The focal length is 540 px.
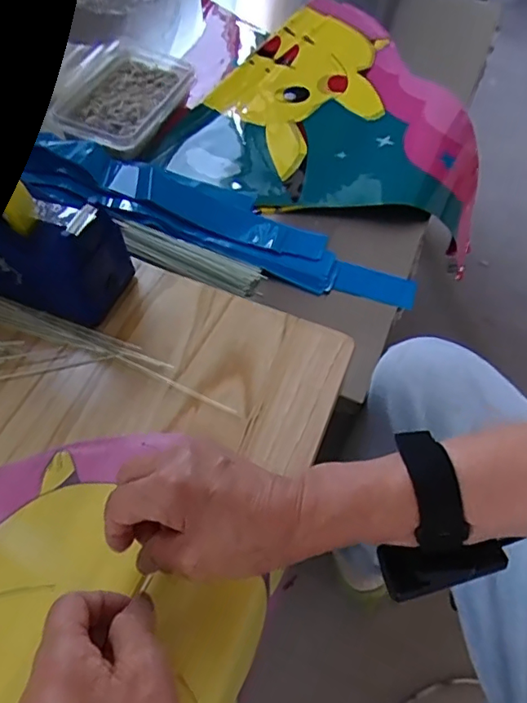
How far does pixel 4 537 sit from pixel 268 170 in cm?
48.2

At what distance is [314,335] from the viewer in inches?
18.52

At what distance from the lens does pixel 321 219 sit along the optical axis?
0.624 meters

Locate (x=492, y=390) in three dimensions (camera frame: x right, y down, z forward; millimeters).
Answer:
(188, 32, 441)

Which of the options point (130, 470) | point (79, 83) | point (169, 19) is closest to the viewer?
point (130, 470)

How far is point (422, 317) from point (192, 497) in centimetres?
87.9

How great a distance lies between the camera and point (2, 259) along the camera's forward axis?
432 mm

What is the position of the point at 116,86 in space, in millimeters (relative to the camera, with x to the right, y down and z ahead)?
(-184, -331, 670)

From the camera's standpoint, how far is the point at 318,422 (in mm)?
426

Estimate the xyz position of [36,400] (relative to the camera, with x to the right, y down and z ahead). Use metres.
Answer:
(-0.181, 0.039, 0.428)

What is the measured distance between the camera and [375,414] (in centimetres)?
48.9

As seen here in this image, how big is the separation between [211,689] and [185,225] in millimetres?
429

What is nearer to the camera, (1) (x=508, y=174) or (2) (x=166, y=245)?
(2) (x=166, y=245)

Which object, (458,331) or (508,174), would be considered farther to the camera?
(508,174)

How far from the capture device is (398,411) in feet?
1.525

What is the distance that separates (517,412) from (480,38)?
701 millimetres

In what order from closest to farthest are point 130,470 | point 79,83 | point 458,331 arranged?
point 130,470 → point 79,83 → point 458,331

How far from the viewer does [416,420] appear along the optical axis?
0.454m

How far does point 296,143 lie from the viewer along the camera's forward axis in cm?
67.4

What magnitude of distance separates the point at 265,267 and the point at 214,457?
28.9cm

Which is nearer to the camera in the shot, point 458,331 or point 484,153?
point 458,331

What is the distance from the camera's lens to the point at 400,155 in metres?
0.667

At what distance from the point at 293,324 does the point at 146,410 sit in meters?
0.147
